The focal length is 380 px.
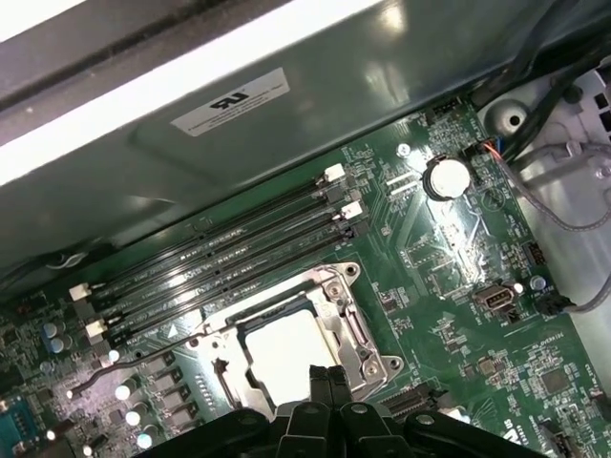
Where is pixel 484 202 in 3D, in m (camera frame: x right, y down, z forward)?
(0.096, -0.017, 0.201)

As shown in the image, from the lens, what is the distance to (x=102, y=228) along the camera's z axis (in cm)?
16.7

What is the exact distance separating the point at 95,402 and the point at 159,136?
0.182m

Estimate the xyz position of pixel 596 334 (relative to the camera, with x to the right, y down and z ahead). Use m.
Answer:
(0.165, 0.057, 0.212)

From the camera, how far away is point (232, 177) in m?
0.175

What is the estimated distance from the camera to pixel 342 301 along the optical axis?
198 millimetres

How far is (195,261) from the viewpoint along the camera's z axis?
204 mm

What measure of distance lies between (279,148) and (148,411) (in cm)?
16.1

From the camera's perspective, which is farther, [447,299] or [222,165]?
[447,299]

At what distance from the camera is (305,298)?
19.9cm

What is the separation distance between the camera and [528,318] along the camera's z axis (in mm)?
201

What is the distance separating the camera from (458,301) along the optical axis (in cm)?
20.2

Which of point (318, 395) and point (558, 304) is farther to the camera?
point (558, 304)

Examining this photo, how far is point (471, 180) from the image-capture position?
201 millimetres

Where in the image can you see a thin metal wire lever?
[135, 360]

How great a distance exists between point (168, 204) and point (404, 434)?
132 millimetres

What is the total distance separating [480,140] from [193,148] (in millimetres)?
149

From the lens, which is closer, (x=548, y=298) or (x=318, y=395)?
(x=318, y=395)
